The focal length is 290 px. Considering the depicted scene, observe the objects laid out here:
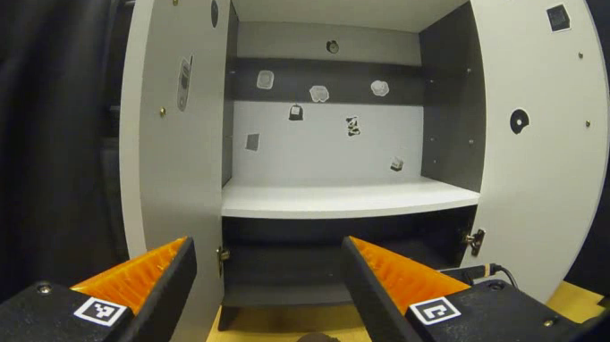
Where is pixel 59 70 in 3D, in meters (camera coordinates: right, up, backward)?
(-0.557, 0.228, -0.432)

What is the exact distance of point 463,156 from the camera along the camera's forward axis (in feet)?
1.722

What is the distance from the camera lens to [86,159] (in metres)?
0.557

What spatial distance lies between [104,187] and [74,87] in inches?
12.16

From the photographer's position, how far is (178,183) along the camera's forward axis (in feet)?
0.699

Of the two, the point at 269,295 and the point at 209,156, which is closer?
the point at 209,156

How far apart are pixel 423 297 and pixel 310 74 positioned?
2.038ft

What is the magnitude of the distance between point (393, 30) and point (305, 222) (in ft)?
1.940

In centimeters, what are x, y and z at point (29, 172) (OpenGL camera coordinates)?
(-55.5, -4.6, -38.4)

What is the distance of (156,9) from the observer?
5.21 inches

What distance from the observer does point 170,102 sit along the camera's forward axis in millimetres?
183

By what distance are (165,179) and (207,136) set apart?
125mm

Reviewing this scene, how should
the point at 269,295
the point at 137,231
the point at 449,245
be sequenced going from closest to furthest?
the point at 137,231, the point at 269,295, the point at 449,245

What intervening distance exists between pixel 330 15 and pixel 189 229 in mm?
583

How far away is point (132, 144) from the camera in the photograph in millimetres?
140

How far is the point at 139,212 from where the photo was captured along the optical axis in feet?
0.488

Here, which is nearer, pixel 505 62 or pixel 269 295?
pixel 505 62

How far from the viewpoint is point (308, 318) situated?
0.540 meters

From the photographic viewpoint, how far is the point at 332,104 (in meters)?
0.658

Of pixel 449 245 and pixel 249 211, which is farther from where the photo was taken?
pixel 449 245

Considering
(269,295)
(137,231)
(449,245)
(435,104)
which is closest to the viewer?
(137,231)

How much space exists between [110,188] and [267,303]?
0.532 meters

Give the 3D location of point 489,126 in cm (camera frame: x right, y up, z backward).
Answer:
(32.5, 6.8, -41.9)
